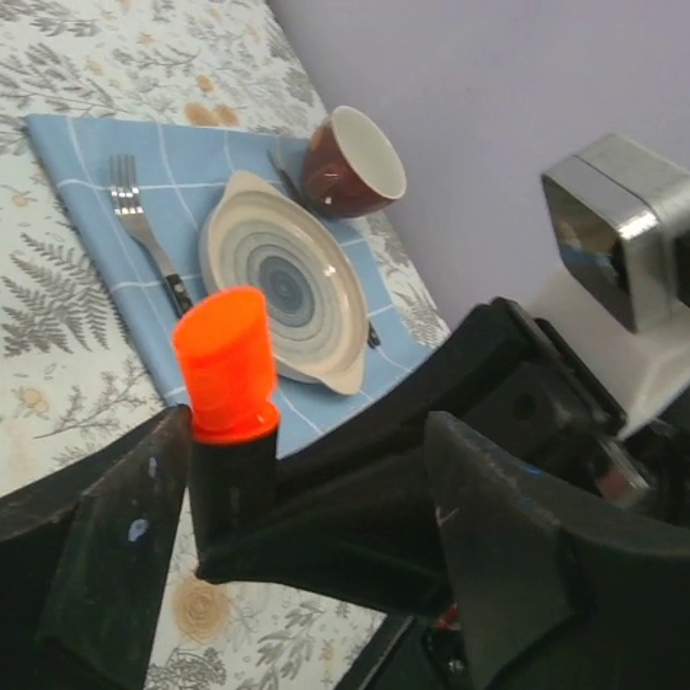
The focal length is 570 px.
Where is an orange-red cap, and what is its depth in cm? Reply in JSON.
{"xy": [222, 340], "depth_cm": 13.7}
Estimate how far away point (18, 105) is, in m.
0.41
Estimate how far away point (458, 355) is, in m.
0.19
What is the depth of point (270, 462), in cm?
16.8
